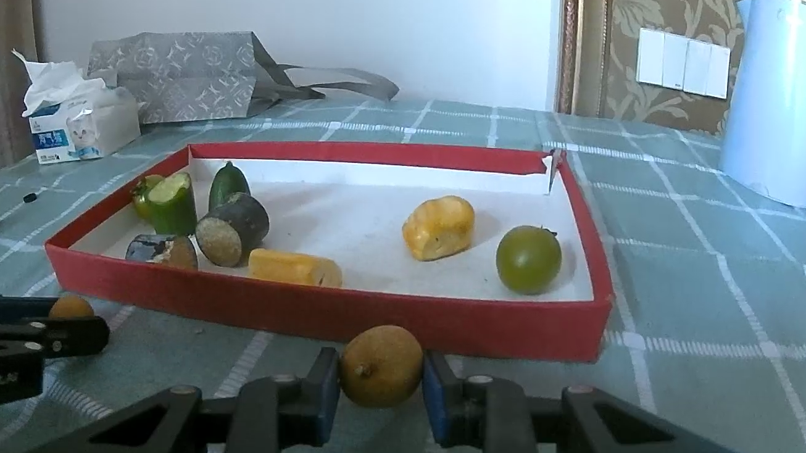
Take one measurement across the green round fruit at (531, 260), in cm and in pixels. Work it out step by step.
Real size ~ 3.4 cm
Edges: (495, 260), (561, 260)
Size in pixels = 561 - 495 = 66 px
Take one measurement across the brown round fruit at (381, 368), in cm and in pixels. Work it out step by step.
Real size ~ 2.6 cm
Edges: (381, 326), (381, 407)
Size in pixels = 407 - 326 = 81 px
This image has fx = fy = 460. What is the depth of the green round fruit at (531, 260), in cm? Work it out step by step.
Distance = focal length * real size / size in pixels = 460 * 3.4 / 66 = 23.7 cm
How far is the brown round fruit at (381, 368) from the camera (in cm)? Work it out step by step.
Distance = focal length * real size / size in pixels = 460 * 2.6 / 81 = 14.8 cm
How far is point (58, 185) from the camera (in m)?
0.420
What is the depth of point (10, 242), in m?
0.311
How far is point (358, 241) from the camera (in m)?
0.293
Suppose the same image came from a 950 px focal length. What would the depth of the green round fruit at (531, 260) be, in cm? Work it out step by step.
Distance = focal length * real size / size in pixels = 950 * 3.4 / 66 = 48.9 cm
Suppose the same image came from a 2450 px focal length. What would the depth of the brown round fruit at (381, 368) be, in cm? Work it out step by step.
Distance = focal length * real size / size in pixels = 2450 * 2.6 / 81 = 78.6 cm
